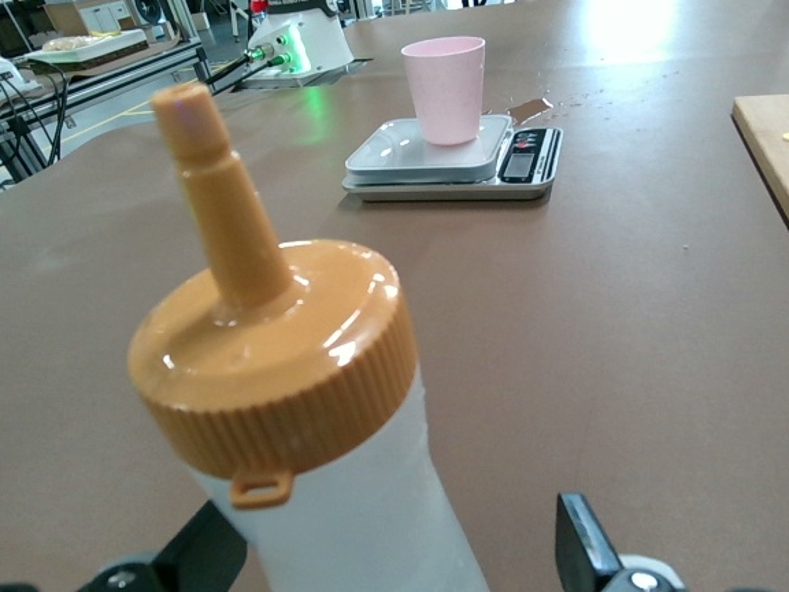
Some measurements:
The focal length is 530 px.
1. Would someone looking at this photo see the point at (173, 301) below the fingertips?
No.
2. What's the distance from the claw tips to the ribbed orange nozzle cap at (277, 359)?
Around 0.096 meters to the ribbed orange nozzle cap at (277, 359).
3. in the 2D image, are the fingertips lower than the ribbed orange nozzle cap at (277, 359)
Yes.
